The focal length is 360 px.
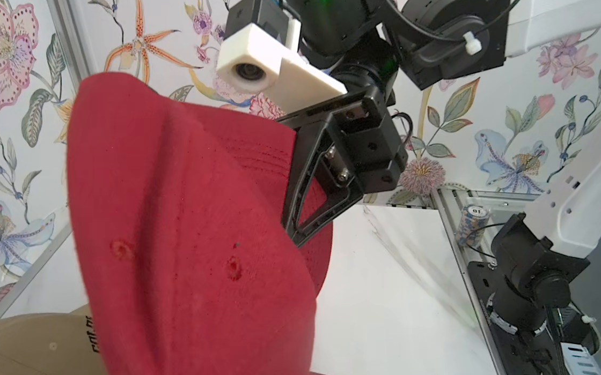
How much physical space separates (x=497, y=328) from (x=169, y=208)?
1.818ft

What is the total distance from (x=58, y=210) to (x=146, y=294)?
0.752 metres

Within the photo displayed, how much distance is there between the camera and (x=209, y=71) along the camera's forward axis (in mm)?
717

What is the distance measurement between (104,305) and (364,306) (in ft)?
1.682

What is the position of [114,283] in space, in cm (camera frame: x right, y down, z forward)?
(-4.7, 2.3, 8.5)

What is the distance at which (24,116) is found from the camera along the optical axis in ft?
1.953

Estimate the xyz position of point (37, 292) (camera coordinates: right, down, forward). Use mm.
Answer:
(-428, 160, 531)

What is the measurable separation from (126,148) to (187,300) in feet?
0.148

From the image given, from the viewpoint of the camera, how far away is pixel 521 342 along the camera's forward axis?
0.511 metres

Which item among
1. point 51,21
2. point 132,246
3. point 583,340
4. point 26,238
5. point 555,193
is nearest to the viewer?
point 132,246

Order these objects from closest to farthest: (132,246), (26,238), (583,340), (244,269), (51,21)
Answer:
(132,246) → (244,269) → (583,340) → (26,238) → (51,21)

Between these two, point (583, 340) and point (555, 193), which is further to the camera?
point (583, 340)

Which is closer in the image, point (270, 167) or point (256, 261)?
point (256, 261)

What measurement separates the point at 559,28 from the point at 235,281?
13.01 inches

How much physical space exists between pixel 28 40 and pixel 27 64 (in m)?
0.037

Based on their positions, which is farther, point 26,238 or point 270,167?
point 26,238

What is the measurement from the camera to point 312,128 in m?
0.251

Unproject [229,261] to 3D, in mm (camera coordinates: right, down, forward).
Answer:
(-23, 22, 112)

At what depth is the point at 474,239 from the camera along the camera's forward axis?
663 mm

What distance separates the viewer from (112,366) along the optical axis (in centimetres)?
7.9

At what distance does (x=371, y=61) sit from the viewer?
305 millimetres

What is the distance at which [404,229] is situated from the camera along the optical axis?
70.6 cm

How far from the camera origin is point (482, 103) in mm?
724
